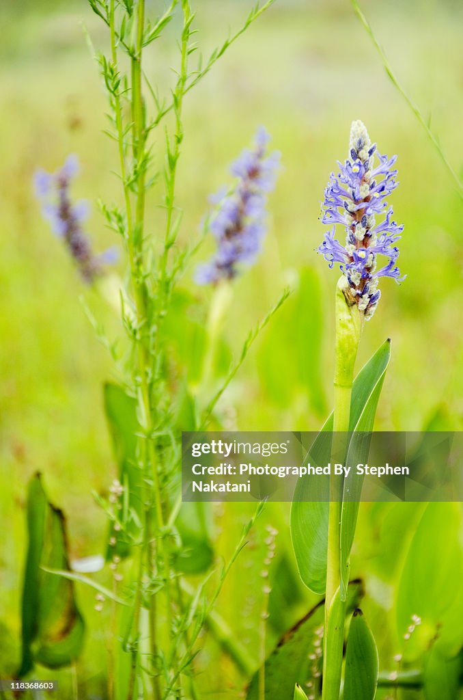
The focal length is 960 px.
Depth to the broad green leaf at (359, 457), please.
Options: 26.6 cm | 46.8 cm | 15.2 cm
46.8 cm
length the broad green leaf at (359, 457) please
Options: 19.2 cm | 12.3 cm | 30.1 cm
12.3 cm
